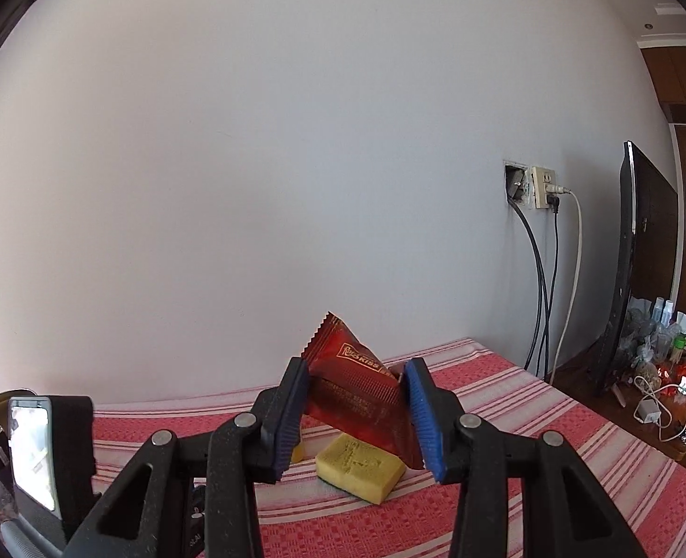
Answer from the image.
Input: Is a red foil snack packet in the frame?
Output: yes
